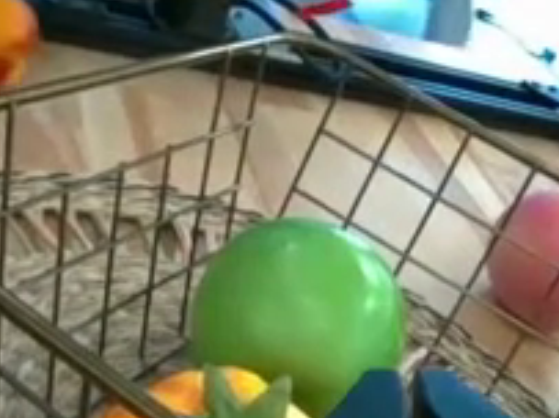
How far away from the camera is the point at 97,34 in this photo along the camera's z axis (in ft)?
2.073

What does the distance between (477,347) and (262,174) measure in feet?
0.593

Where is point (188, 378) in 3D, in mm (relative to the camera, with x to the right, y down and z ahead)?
(-26, 50, 267)

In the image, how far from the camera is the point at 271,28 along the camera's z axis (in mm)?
734

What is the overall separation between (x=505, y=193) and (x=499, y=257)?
166 mm

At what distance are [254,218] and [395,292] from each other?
0.638 ft

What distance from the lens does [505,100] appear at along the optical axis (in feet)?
2.654

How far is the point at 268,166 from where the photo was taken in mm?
573

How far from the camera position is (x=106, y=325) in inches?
14.93

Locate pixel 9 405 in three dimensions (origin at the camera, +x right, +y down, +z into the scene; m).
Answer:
(-0.097, 0.071, 0.329)

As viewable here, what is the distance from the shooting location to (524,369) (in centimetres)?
45.7

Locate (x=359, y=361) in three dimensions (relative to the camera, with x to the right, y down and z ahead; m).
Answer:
(0.027, 0.051, 0.299)

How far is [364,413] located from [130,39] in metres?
0.575

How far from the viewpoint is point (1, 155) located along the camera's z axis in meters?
0.486

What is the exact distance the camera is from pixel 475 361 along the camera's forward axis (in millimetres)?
441

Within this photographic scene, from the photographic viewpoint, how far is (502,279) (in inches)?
19.35

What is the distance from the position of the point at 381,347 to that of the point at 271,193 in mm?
248
